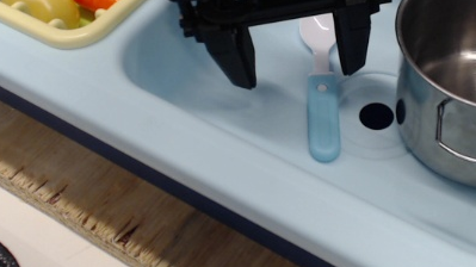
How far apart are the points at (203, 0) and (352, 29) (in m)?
0.071
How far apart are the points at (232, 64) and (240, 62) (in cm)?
0.4
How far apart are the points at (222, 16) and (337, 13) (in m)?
0.054
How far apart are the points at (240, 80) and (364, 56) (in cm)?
6.3
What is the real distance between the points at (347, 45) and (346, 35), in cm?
0.8
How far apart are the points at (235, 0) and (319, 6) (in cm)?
4.0
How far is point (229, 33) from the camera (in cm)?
33.8
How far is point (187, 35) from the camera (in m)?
0.350
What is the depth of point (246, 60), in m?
0.367
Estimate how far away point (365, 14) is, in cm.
33.5
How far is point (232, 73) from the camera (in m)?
0.360
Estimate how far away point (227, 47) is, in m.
0.344
